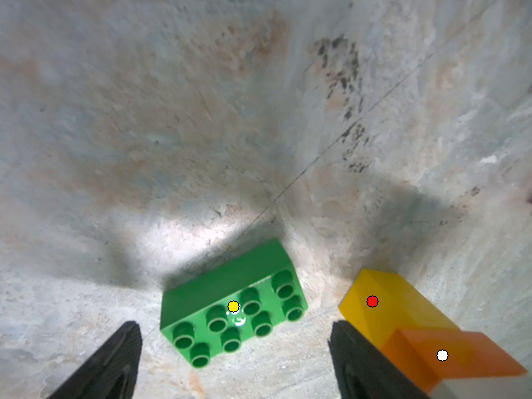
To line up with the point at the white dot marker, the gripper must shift right.
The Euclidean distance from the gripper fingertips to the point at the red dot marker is 8.1 cm.
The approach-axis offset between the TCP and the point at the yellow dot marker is 0.9 cm.
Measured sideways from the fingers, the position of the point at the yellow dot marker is 0.1 cm left.
